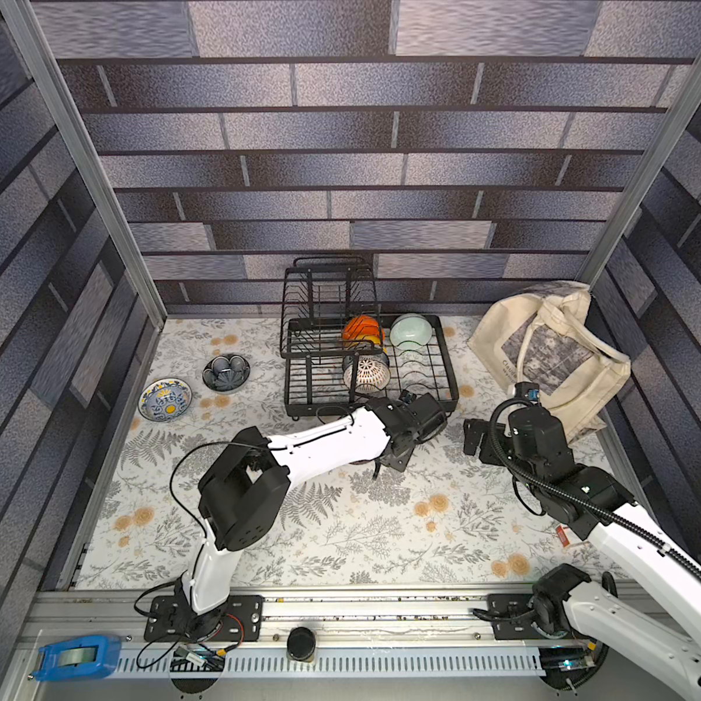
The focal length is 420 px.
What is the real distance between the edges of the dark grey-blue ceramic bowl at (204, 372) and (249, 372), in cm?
11.4
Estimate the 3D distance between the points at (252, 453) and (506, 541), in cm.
58.4
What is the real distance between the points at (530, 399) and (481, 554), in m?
0.354
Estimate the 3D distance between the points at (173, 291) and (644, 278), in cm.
118.7
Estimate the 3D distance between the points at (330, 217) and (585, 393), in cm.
71.5
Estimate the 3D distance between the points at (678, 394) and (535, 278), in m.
0.468
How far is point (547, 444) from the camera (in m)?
0.565
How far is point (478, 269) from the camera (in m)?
1.163
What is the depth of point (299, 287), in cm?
95.4
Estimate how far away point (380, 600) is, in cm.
78.7
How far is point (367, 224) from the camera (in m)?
1.055
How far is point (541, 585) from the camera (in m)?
0.677
